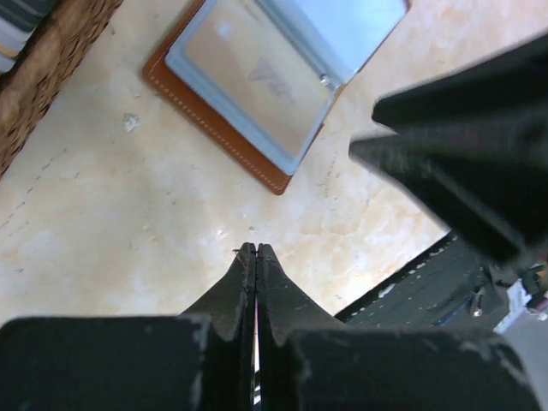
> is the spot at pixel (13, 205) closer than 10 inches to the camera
yes
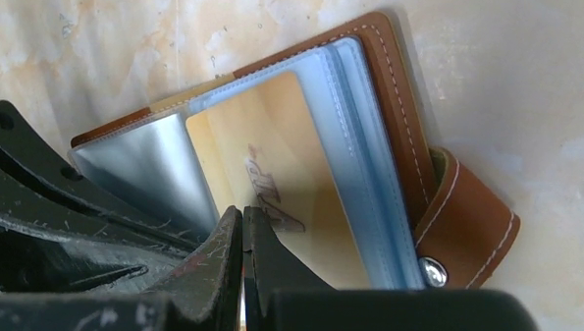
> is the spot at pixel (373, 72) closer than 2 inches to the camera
no
